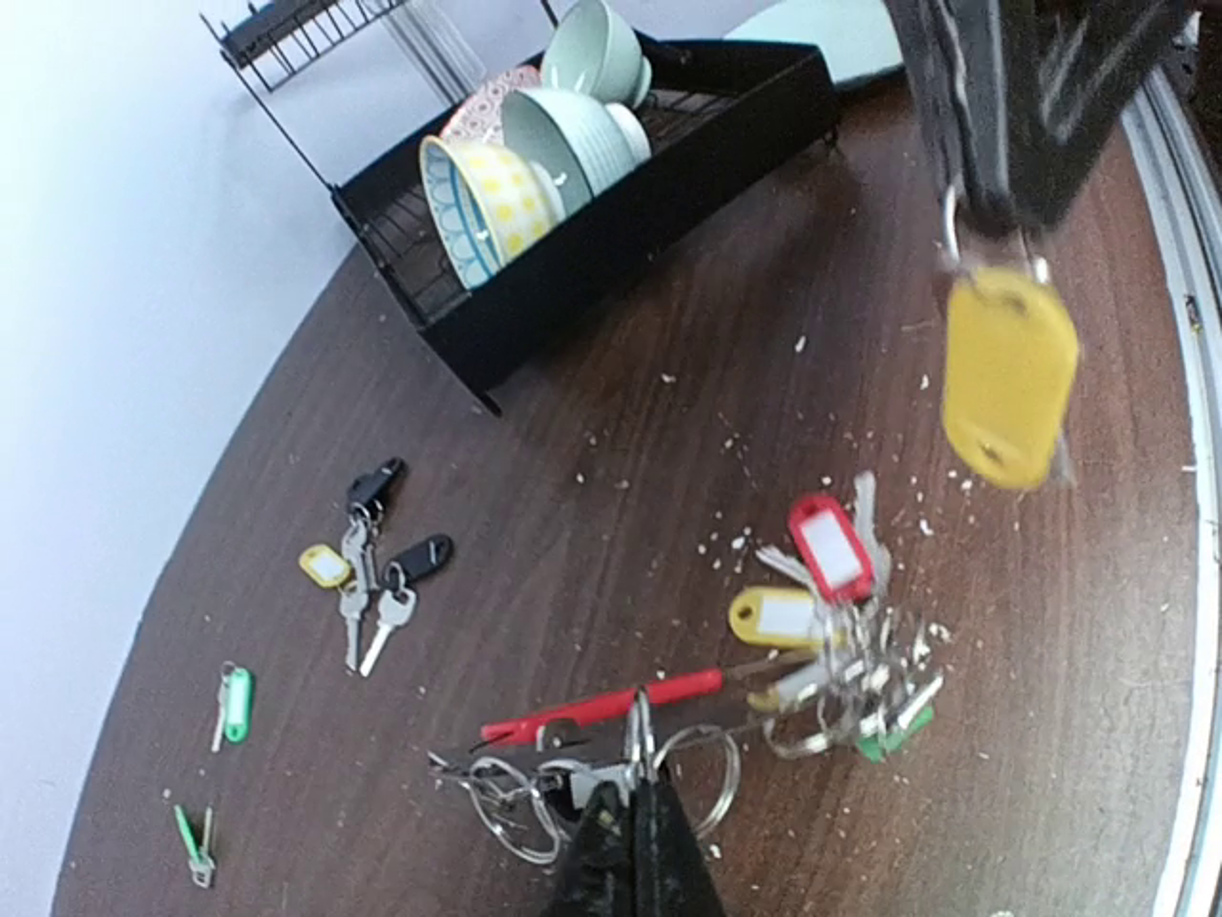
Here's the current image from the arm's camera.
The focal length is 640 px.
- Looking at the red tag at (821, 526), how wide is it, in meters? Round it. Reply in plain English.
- The width of the red tag at (821, 526) is 0.02m.
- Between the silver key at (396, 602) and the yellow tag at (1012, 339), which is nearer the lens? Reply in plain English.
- Of the silver key at (396, 602) and the yellow tag at (1012, 339), the one nearer the lens is the yellow tag.
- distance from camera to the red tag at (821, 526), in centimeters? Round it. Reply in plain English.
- In this image, the depth of the red tag at (821, 526) is roughly 23cm.
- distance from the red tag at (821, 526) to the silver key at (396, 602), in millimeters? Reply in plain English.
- The estimated distance from the silver key at (396, 602) to the red tag at (821, 526) is 222mm.
